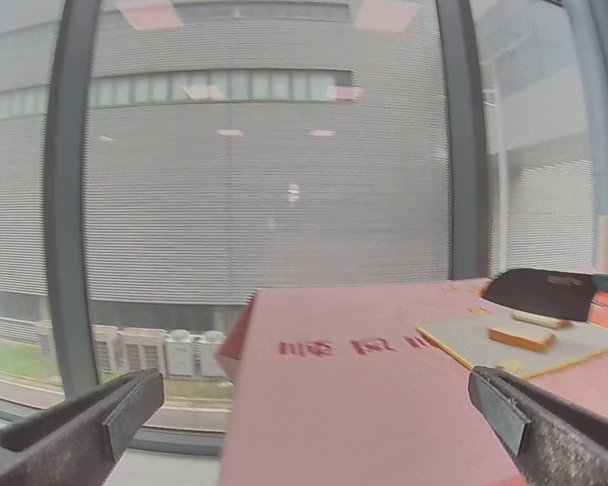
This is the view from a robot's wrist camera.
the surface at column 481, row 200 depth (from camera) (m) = 1.035
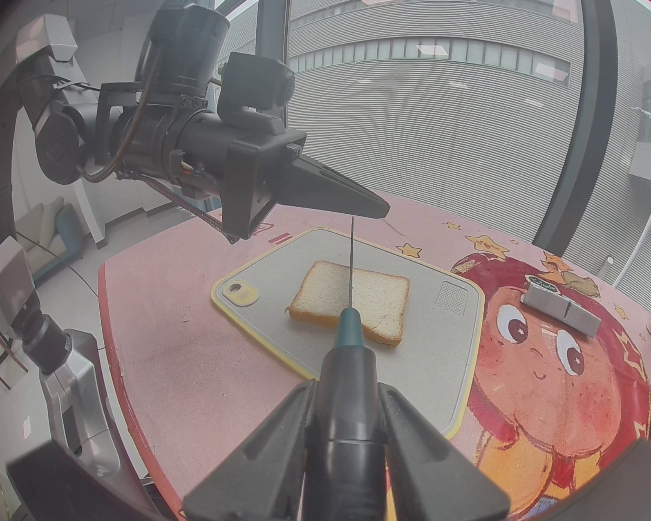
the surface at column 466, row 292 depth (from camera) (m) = 0.215
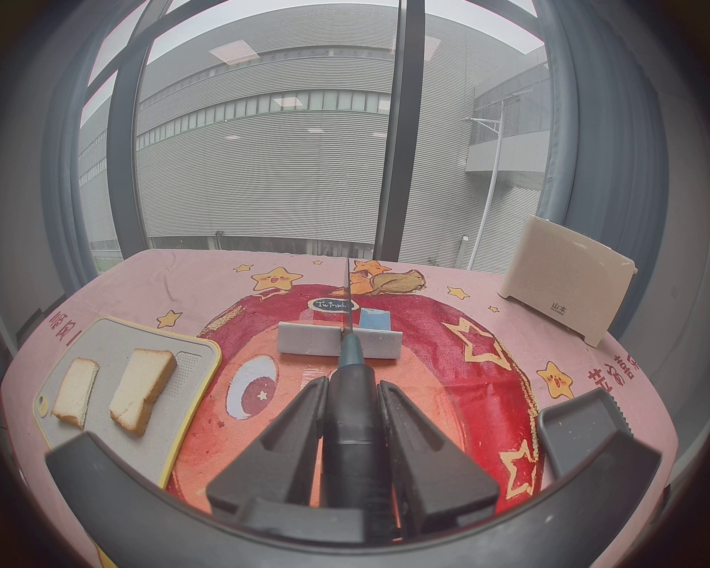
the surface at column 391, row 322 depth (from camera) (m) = 0.234
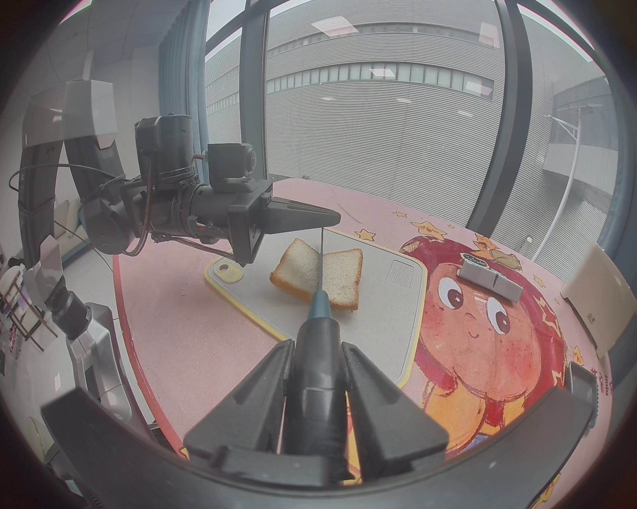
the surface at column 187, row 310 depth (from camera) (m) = 0.157
